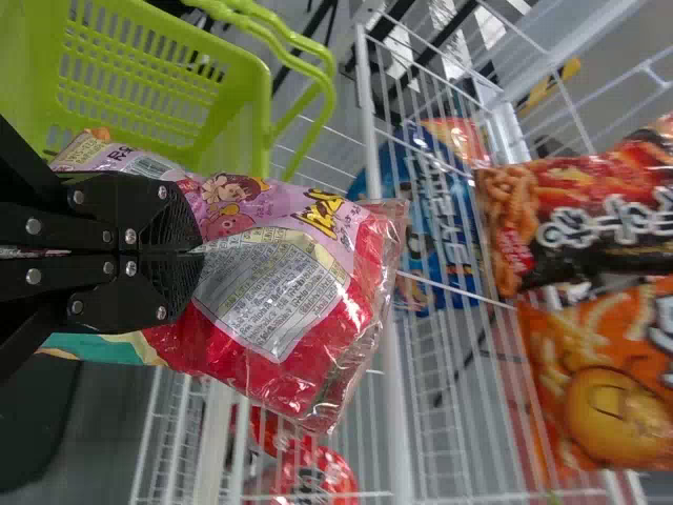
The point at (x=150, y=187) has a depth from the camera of 14 centimeters.
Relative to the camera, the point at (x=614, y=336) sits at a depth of 33 centimeters.
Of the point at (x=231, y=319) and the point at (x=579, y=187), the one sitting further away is the point at (x=579, y=187).
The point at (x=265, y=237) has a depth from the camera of 17 centimeters.
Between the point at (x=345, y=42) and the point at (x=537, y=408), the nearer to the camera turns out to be the point at (x=537, y=408).
